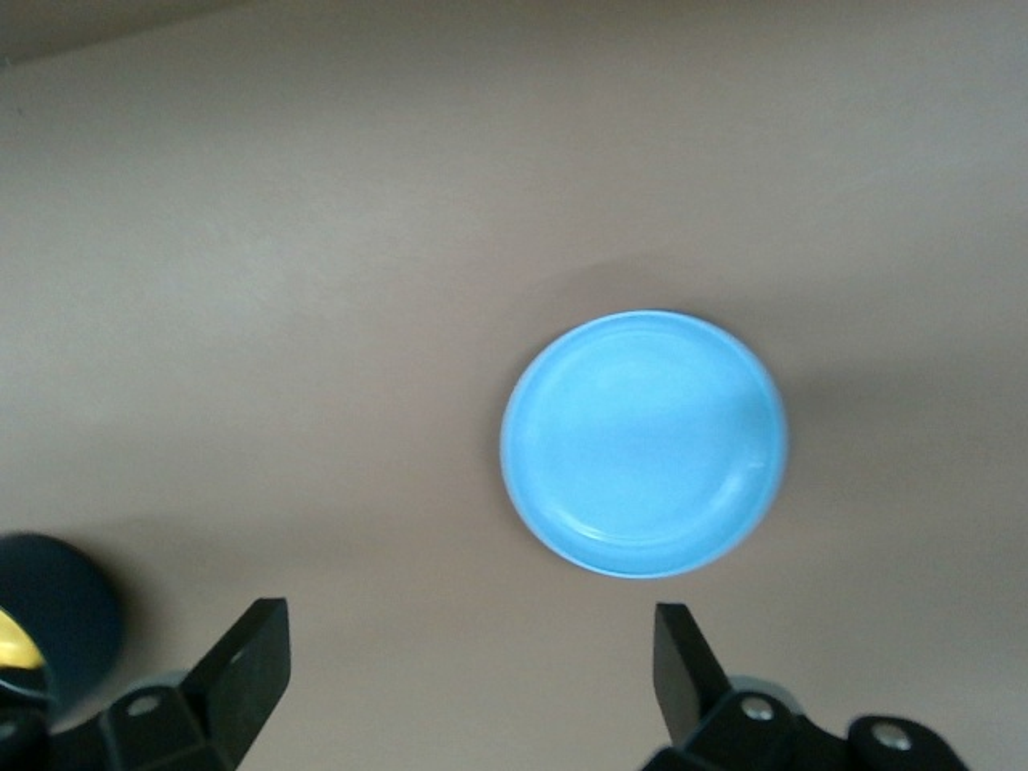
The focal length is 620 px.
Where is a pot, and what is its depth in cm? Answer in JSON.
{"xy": [57, 620], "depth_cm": 45.4}
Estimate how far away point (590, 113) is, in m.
0.426
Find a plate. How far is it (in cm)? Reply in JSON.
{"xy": [643, 444], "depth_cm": 46.1}
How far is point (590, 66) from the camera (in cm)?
42.1
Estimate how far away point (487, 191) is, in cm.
44.0
